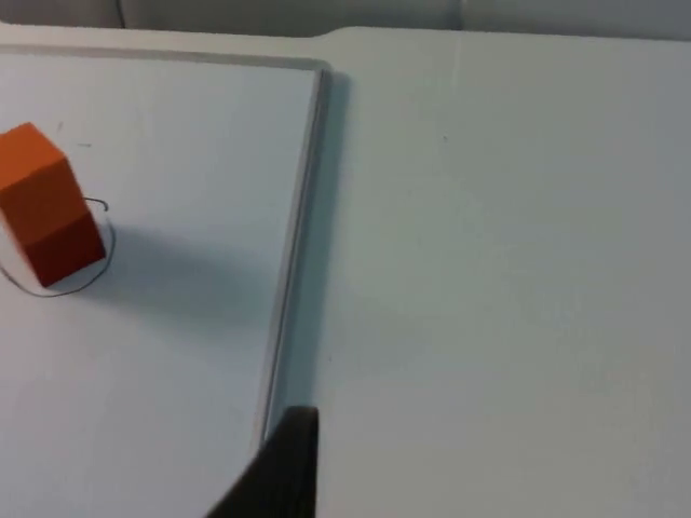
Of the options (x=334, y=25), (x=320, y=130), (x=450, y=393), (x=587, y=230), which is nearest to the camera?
(x=450, y=393)

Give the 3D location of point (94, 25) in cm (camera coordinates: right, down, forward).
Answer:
(-30.1, -30.5, 80.1)

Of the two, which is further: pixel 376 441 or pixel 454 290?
pixel 454 290

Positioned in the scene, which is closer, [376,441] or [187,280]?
[376,441]

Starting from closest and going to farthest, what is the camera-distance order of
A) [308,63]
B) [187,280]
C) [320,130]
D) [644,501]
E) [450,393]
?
[644,501], [450,393], [187,280], [320,130], [308,63]

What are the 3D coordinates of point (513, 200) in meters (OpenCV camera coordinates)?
(0.141, -0.065, 0.550)

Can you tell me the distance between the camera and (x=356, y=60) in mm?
686

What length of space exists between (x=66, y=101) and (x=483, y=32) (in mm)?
435

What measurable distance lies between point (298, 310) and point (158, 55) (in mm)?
359

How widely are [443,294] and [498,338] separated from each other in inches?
2.05

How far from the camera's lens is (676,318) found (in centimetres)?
47.1

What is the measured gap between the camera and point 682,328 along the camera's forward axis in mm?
466

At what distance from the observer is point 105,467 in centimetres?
39.2

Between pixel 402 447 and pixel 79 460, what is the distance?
0.633 feet

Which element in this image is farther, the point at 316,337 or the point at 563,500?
the point at 316,337

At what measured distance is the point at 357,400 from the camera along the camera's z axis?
0.426m

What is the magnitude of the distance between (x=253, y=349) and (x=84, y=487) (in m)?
0.130

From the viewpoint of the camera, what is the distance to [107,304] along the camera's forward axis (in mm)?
468

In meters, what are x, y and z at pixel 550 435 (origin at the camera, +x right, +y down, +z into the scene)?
(0.127, 0.098, 0.411)

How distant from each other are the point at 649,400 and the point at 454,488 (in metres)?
0.145

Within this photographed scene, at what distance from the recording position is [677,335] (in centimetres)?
46.2

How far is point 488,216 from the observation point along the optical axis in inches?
21.17

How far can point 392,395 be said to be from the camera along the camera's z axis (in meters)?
0.428
